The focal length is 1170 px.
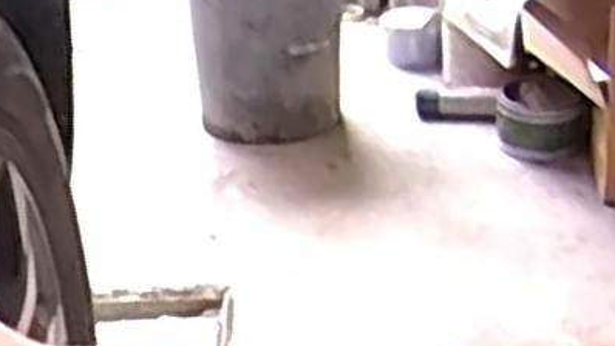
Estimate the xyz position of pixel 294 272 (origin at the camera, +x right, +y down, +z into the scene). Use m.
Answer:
(-0.020, 0.155, 1.827)

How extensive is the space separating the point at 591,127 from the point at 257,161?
0.602 metres

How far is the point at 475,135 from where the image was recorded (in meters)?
2.140

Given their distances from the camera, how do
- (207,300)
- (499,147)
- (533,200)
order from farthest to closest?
(499,147), (533,200), (207,300)

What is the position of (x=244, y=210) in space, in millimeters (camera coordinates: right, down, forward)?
(-103, 63, 1960)

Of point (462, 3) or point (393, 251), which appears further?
point (462, 3)

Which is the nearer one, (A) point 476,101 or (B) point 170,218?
(B) point 170,218

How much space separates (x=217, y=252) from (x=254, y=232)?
74mm

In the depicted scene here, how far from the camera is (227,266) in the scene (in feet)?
6.029

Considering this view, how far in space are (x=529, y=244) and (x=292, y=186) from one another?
465 mm

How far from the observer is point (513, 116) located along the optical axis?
212.0cm

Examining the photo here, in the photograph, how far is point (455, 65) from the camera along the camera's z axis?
234.3cm

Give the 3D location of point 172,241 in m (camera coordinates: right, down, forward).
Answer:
(-0.214, 0.110, 1.888)

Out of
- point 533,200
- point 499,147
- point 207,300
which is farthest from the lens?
point 499,147

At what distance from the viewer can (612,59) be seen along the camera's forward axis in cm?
185.7

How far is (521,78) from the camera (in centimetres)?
210.4

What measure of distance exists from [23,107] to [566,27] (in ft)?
4.591

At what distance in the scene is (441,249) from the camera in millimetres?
1794

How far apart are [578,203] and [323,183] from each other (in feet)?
1.505

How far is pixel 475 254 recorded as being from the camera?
1786 mm

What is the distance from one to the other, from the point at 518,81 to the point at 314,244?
0.542 metres

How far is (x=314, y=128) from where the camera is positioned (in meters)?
2.208
